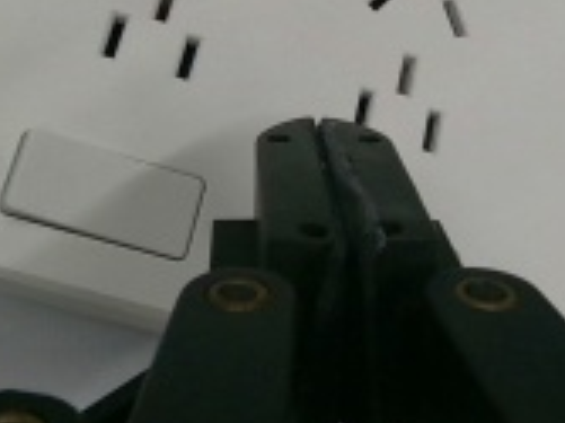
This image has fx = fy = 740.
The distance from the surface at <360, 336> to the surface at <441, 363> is 1.2 centimeters.
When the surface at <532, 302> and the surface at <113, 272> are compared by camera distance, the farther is the surface at <113, 272>.
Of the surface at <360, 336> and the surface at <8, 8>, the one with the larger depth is the surface at <8, 8>.
